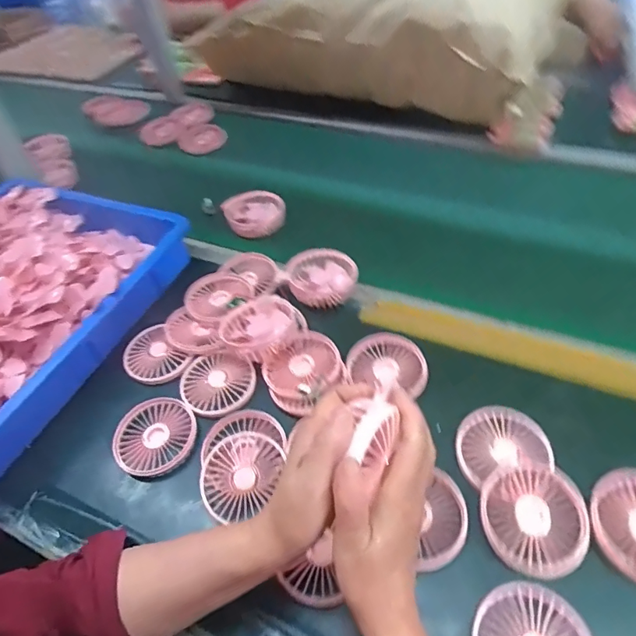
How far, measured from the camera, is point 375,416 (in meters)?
0.332

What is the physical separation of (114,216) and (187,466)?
42.4 centimetres

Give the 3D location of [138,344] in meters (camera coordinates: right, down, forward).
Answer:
(-0.229, 0.033, 0.585)

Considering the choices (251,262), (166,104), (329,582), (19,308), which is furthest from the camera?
(166,104)

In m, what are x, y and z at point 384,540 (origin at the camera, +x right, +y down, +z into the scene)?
(0.044, 0.148, 0.305)

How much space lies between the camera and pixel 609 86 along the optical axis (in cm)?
99.7

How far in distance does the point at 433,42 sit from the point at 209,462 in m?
0.760

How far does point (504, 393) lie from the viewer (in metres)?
0.522

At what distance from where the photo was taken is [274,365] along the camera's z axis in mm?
538

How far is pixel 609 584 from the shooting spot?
39.5 centimetres

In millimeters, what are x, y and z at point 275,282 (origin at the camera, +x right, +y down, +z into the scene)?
(-56, -47, 607)

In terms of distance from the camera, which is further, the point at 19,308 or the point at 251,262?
the point at 251,262

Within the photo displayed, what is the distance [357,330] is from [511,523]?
0.282 m

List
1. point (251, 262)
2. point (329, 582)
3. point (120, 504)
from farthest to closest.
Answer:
point (251, 262) → point (120, 504) → point (329, 582)

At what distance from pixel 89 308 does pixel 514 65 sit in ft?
2.556

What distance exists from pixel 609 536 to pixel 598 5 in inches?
43.88

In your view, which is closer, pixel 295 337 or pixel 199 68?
pixel 295 337

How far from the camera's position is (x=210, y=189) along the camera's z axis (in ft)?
3.414

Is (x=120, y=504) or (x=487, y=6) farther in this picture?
(x=487, y=6)

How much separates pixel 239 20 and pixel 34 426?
0.902m

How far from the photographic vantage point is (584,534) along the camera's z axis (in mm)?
395

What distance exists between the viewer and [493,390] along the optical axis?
0.528 m

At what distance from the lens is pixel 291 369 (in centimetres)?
53.0
